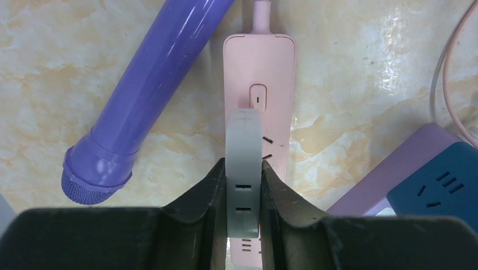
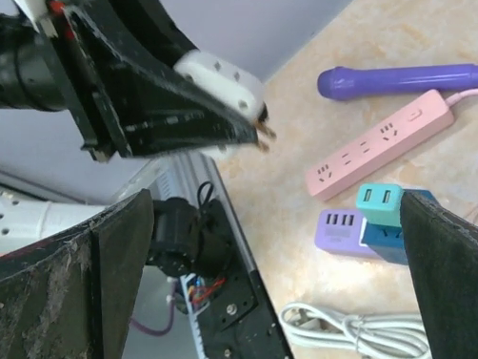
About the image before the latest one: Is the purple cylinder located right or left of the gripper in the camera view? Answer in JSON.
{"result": "left"}
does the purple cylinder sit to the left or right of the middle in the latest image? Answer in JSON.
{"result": "right"}
